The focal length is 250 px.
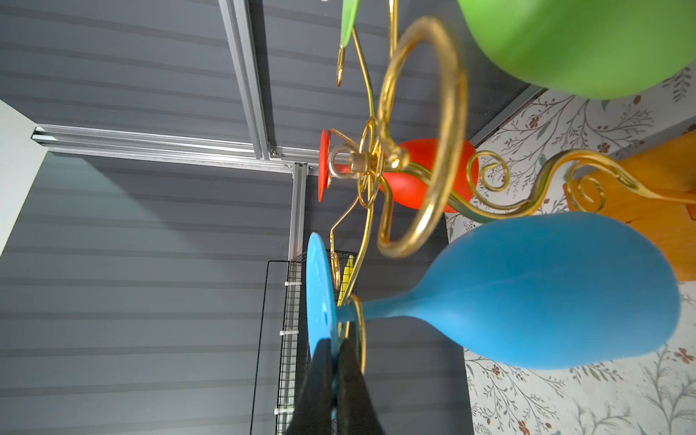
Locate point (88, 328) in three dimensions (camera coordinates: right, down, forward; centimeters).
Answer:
(-49.1, 19.6, 44.1)

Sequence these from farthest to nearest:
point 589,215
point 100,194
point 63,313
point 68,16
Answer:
1. point 100,194
2. point 63,313
3. point 68,16
4. point 589,215

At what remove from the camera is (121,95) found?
16.82 inches

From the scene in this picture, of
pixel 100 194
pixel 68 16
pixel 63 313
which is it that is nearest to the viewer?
pixel 68 16

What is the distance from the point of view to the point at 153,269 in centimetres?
49.1

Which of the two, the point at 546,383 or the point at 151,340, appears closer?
the point at 546,383

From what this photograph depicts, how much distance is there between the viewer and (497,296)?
94 mm

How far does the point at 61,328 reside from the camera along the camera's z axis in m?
0.432

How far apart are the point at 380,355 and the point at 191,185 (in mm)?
559

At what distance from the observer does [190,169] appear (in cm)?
56.2

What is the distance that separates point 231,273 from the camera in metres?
0.521

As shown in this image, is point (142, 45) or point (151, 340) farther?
point (151, 340)

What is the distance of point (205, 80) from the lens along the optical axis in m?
0.404

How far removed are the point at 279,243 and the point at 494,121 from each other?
512 mm

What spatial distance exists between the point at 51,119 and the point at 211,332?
535mm

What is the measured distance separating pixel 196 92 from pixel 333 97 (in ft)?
0.817

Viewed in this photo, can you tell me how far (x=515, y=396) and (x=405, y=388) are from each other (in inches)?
8.10

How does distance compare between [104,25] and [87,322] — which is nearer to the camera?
[104,25]

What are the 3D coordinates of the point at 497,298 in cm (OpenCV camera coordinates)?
(5.5, 2.8, 9.4)

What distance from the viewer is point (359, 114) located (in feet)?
1.619

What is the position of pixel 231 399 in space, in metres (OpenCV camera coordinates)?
(-0.222, 0.323, 0.462)

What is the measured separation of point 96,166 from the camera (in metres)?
0.520

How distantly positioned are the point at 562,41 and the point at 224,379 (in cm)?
61.3
